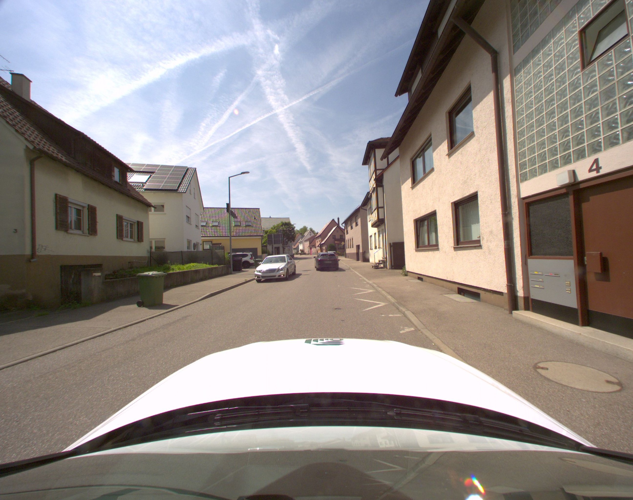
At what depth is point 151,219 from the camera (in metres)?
19.0

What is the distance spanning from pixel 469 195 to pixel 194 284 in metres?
12.6

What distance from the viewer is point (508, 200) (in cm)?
481

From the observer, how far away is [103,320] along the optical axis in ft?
20.0

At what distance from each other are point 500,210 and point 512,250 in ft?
2.81

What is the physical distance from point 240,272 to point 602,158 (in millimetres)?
19545

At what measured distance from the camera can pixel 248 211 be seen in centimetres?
3691

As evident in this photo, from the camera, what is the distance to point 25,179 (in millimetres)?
7730

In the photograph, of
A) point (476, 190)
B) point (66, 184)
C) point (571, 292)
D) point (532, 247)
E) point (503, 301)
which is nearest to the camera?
point (571, 292)

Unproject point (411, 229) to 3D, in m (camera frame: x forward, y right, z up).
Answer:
(11.04, 4.22, 0.89)

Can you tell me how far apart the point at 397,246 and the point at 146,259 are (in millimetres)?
17308

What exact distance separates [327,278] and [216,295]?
5.89 metres

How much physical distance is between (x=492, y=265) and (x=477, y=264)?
631 mm

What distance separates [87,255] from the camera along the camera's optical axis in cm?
1045

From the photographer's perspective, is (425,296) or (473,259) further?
(425,296)

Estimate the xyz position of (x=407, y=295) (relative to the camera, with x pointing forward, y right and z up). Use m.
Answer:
(7.08, 2.60, -1.39)

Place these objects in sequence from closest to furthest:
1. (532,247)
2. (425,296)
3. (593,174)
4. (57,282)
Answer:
1. (593,174)
2. (532,247)
3. (425,296)
4. (57,282)

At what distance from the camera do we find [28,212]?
7.75 metres

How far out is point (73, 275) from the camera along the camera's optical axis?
955 cm

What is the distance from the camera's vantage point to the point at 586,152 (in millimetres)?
3380

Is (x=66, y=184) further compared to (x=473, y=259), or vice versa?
(x=66, y=184)

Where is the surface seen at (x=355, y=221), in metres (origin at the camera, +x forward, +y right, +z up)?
(32.42, 4.75, 3.63)
